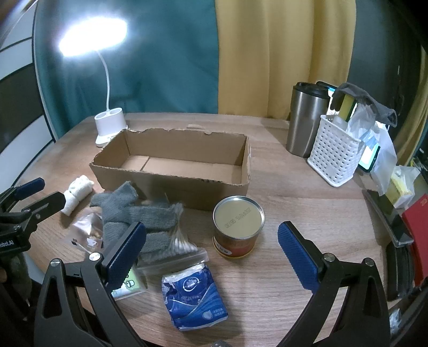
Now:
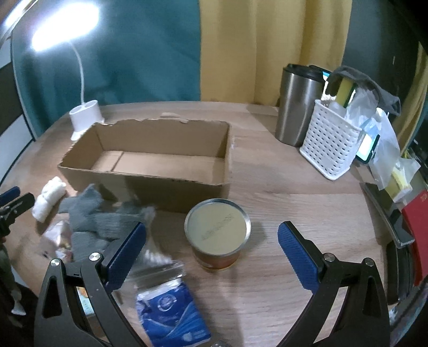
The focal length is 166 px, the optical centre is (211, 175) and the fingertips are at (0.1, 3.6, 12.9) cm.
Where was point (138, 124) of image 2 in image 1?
[166, 133]
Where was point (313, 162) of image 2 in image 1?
[319, 171]
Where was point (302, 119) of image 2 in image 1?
[309, 133]
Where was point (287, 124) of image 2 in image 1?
[296, 137]
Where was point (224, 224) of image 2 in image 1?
[244, 215]
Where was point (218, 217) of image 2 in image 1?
[239, 210]
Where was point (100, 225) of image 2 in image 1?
[135, 217]
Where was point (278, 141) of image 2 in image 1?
[288, 153]
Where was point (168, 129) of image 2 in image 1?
[192, 139]
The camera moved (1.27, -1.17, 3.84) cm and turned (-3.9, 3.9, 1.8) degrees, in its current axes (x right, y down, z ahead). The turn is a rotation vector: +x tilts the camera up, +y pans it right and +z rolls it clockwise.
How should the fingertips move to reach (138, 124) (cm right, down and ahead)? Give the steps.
In image 1: (166, 133)
Lens distortion: too large to triangulate
Depth ≈ 24.4 cm
Right of the camera ≈ -11.9 cm
Down from the camera ≈ -8.4 cm
Offset = (right, down, depth) - fingertips = (-11.9, -8.4, 24.4) - (0.1, 3.6, 12.9) = (-12.0, -12.0, 11.5) cm
Between the fingers? no
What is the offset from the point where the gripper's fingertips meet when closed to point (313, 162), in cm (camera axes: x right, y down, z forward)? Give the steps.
In image 1: (319, 171)
Lens distortion: too large to triangulate
Depth ≈ 26.9 cm
Right of the camera ≈ 19.3 cm
Down from the camera ≈ -2.4 cm
Offset = (right, down, depth) - fingertips = (19.3, -2.4, 26.9) - (0.1, 3.6, 12.9) = (19.2, -6.0, 14.0) cm
Between the fingers? no
